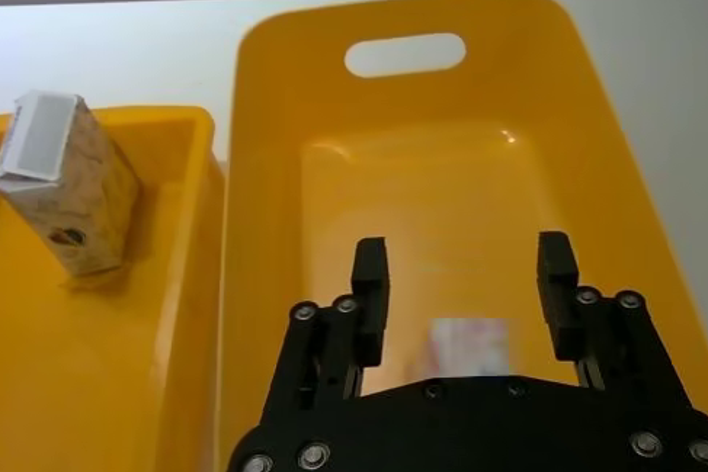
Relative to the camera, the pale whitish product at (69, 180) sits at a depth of 29.9 cm.
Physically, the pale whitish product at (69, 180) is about 9.9 cm in length.
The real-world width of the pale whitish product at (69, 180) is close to 6.7 cm.
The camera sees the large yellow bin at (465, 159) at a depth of 43.3 cm.
